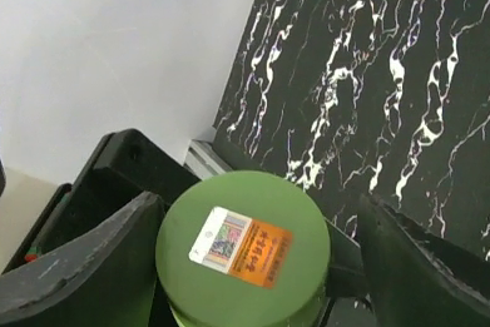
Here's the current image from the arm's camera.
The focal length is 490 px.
Q1. What would a ruler say the sticker located at x=241, y=246 is, lengthwise (inches)?
A1. 1.0

Q2. Can I get the width of the sticker located at x=241, y=246 (inches)?
A2. 0.6

